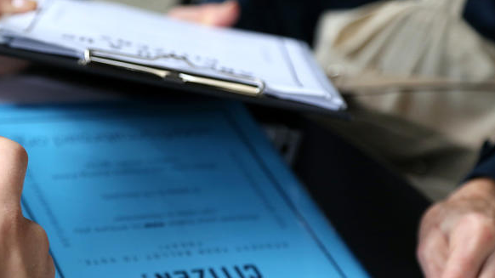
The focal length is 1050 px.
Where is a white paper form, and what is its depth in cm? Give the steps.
Pixel: (168, 47)
Opposite edges: (0, 21), (339, 95)
Size in the image = sqrt((339 - 0)**2 + (95 - 21)**2) = 347 px
Actual size ~ 23.5 cm
Distance from the camera = focal length * actual size / size in the image = 1050 * 23.5 / 347 = 71.1 cm
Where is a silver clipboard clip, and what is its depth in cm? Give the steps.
Pixel: (174, 74)
Opposite edges: (82, 53), (263, 89)
Size in the image = sqrt((263 - 82)**2 + (89 - 53)**2) = 185 px
Actual size ~ 11.3 cm
Distance from the camera = focal length * actual size / size in the image = 1050 * 11.3 / 185 = 64.1 cm
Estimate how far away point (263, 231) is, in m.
0.679
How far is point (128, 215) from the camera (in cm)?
66.3
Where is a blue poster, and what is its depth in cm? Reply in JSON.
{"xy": [182, 216], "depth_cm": 67.5}
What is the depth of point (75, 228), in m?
0.640
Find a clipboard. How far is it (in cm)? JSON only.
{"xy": [162, 76], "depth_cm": 64.1}
